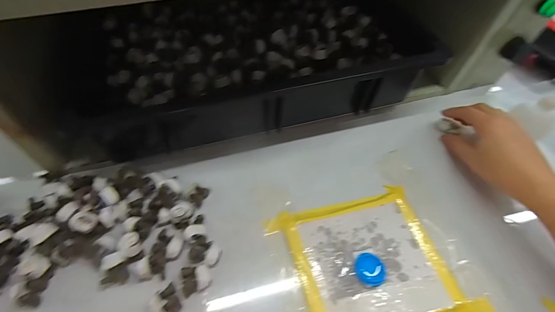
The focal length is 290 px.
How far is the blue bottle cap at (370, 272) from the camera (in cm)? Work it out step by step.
Endpoints: (370, 252), (370, 287)
Real span ≈ 3.4 cm
Span in pixels = 287 - 252 = 35 px
Depth = focal length * real span / span in pixels = 290 * 3.4 / 35 = 28.2 cm
